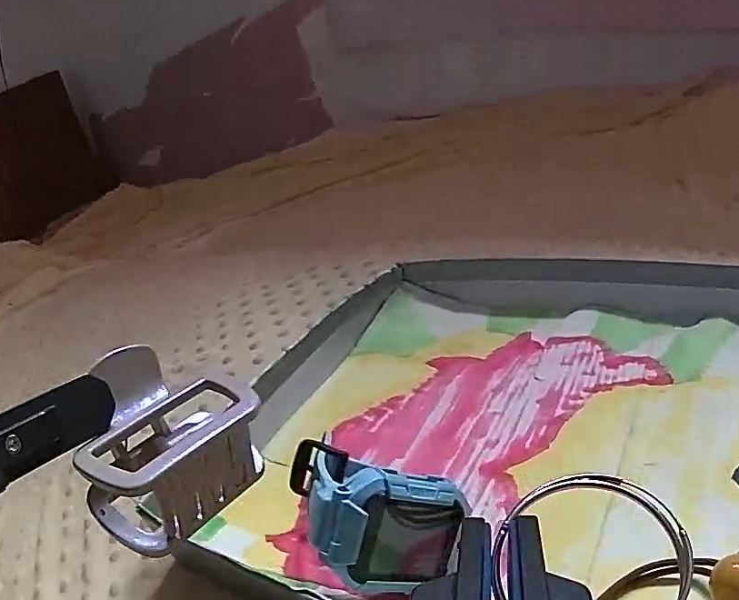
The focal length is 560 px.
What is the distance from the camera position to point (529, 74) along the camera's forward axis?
3.154 ft

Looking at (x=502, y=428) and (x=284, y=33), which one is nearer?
(x=502, y=428)

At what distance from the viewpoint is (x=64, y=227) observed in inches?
47.81

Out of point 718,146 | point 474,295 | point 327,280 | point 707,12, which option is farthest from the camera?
point 707,12

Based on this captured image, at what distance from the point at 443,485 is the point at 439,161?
79.9cm

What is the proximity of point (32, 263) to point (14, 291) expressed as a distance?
0.541 feet

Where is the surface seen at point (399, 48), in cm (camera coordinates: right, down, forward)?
(3.8, -51.2, 105.7)

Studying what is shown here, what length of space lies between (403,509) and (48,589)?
21.9 centimetres

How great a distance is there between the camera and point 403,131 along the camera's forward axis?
105.3 cm

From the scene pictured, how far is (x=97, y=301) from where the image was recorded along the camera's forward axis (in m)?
0.642

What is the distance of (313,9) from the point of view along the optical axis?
1099 millimetres

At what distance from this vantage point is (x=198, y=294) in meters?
0.531

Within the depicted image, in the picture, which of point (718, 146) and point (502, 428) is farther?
point (718, 146)

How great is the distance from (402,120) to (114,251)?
0.661 meters

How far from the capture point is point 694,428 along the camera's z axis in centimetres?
20.3

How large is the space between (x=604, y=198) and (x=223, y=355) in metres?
0.458

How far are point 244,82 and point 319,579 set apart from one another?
1.285 m

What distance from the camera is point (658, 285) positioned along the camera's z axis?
29.1 centimetres

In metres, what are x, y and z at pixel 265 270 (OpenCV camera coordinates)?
(-0.099, -0.029, 0.526)

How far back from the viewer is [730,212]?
0.482 m

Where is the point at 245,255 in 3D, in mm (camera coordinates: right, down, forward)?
(-142, -53, 631)

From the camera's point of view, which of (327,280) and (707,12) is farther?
(707,12)

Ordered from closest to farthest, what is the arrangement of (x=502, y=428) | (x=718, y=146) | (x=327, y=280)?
(x=502, y=428)
(x=327, y=280)
(x=718, y=146)
